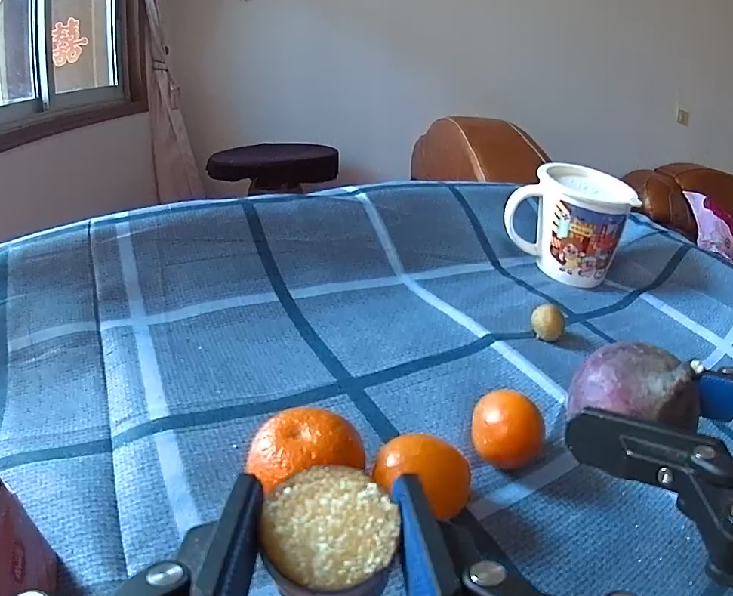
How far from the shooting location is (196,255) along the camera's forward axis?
329 millimetres

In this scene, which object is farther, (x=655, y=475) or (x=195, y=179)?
(x=195, y=179)

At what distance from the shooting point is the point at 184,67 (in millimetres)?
2162

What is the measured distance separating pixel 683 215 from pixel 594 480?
2.43 metres

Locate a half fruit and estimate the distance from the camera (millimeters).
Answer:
(329, 529), 94 millimeters

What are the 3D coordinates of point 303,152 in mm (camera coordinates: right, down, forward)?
(-281, -685, 2067)

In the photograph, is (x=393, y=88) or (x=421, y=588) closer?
(x=421, y=588)

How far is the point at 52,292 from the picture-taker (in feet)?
0.91

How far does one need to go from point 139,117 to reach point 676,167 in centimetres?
288.3

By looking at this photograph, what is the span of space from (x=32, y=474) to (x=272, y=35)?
2474 millimetres

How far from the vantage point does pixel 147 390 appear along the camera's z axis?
0.23m

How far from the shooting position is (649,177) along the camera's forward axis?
212.6 cm

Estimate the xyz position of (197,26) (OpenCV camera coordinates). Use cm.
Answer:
(-85.3, -151.1, 206.7)

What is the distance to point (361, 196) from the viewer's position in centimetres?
41.5

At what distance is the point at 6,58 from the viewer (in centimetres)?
109.0

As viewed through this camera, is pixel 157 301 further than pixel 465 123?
No

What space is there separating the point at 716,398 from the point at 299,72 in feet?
8.08

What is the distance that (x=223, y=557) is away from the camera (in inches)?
2.93
